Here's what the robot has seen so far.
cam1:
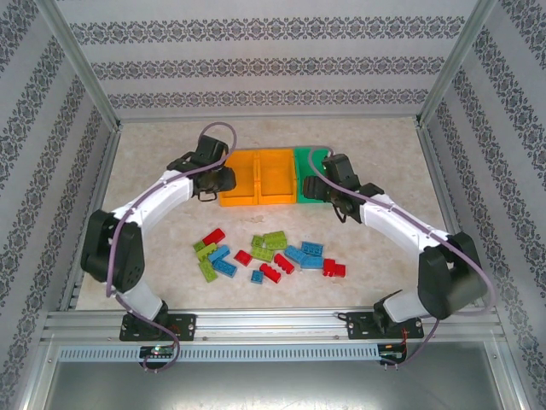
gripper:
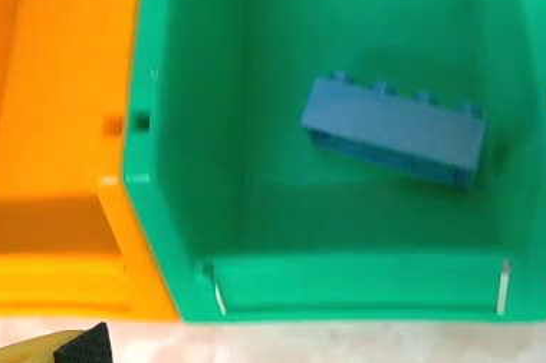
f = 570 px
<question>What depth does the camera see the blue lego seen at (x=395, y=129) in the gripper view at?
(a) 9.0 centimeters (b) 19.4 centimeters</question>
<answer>b</answer>
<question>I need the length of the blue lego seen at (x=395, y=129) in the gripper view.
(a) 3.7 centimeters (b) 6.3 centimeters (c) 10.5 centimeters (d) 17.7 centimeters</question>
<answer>b</answer>
